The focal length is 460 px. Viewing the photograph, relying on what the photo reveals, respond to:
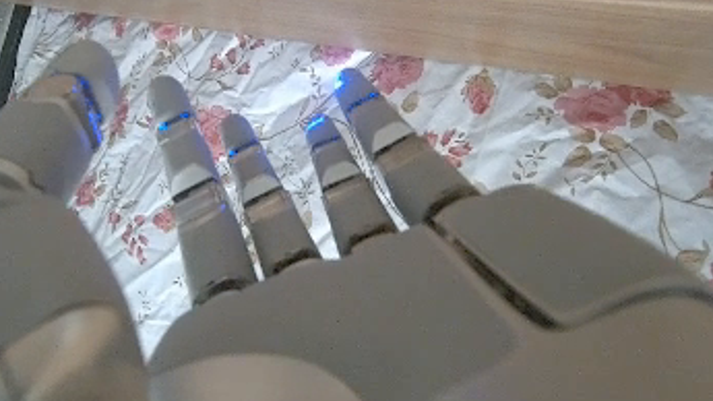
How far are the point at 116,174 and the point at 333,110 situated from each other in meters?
0.362

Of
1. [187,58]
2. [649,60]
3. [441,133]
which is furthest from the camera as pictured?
[187,58]

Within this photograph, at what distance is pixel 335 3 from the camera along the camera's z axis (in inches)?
17.80

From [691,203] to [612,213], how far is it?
2.35 inches

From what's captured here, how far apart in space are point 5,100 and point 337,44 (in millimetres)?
668

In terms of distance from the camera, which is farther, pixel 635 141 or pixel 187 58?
pixel 187 58

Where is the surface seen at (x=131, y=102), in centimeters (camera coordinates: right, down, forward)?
(-35.8, -14.2, 67.8)

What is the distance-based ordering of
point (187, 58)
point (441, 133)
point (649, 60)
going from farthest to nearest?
point (187, 58), point (441, 133), point (649, 60)

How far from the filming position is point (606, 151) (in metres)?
0.485

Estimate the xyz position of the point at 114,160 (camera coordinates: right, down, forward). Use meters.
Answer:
(-0.382, -0.058, 0.678)

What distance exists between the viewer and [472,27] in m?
0.445

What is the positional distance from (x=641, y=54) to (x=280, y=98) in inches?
15.22

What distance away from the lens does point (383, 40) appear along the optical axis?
52.8cm

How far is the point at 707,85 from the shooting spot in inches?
18.13

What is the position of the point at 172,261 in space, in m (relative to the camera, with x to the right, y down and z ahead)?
(-0.262, 0.079, 0.631)

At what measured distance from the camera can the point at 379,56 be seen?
572 mm

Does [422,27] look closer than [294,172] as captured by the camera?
Yes

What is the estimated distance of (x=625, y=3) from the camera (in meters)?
0.351

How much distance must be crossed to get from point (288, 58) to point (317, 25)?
9.2cm

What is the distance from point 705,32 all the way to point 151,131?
632 mm

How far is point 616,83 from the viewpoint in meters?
0.501

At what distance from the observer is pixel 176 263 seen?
62.9 cm

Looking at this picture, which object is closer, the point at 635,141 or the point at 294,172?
the point at 635,141
